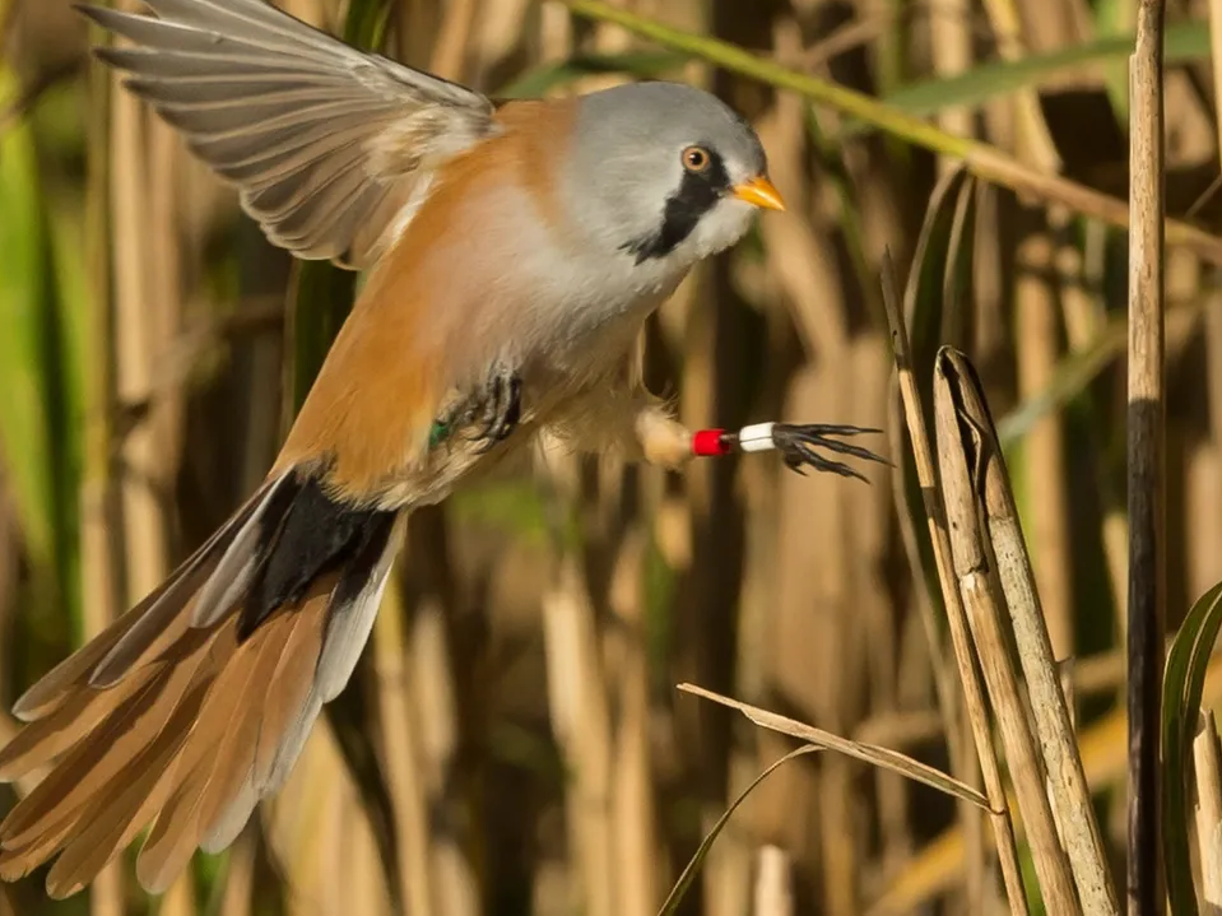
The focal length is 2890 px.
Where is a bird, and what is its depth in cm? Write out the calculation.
Location: (390, 391)
Edges: (65, 894), (533, 100)
Apparent size = sqrt((533 - 65)^2 + (894 - 100)^2) = 922 px
Actual size: about 14.3 cm
Distance from the camera = focal length * actual size / apparent size = 2890 * 14.3 / 922 = 44.8 cm
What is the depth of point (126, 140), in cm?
49.6
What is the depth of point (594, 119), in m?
0.437
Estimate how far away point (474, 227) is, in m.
0.454
